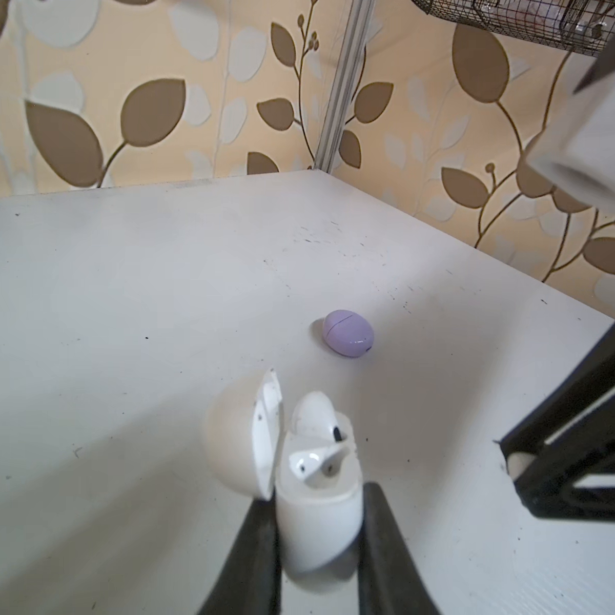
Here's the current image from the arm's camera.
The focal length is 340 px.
For the fingertips to meet the lid at column 241, row 432, what sideways, vertical and forward/back shift is required? Tell me briefly.
0.8 inches left, 0.9 inches up and 0.1 inches forward in the hand's frame.
Exercise: find the lateral displacement from the fingertips to the lavender oval plastic case at column 346, row 331. Tell me briefly.
1.0 inches right, roughly.
How far is it, along the gripper's heading, from the fingertips to the lavender oval plastic case at column 346, row 331? Tell me briefly.
8.1 inches ahead.
